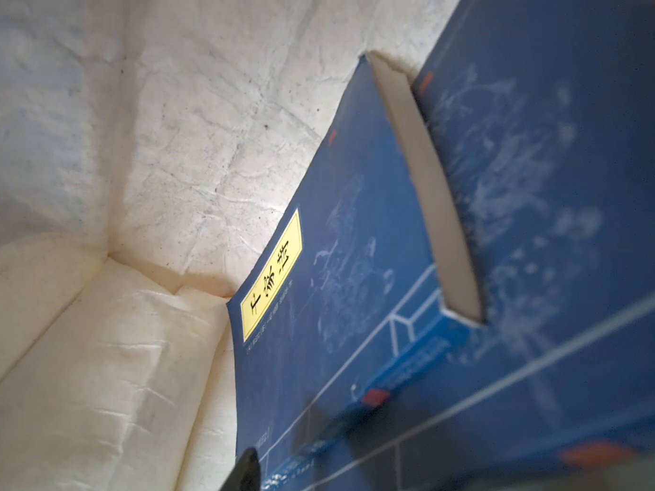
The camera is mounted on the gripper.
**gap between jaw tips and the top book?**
2 inches

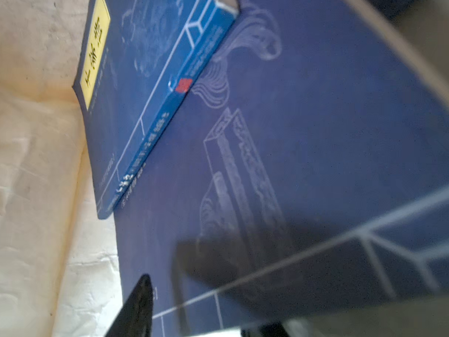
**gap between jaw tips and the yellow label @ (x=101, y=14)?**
7 inches

